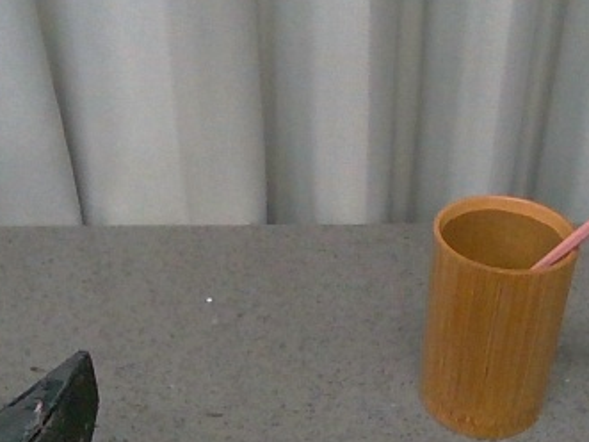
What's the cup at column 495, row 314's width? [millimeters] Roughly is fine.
76 mm.

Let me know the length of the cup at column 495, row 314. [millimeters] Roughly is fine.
146 mm.

